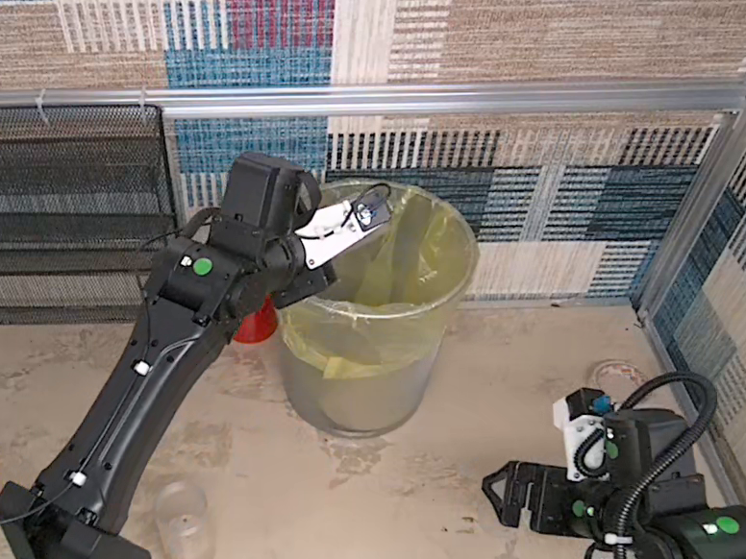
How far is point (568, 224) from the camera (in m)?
1.158
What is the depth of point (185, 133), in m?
1.017
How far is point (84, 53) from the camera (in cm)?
91.8
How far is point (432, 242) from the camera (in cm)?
98.1
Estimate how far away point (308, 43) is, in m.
0.917
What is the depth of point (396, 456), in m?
1.048
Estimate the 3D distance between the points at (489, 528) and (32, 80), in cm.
83.9
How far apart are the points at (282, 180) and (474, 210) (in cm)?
62.1
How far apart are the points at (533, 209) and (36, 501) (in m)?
0.910
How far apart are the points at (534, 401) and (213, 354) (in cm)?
69.8
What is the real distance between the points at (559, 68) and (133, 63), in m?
0.553
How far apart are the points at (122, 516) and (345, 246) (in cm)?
34.2
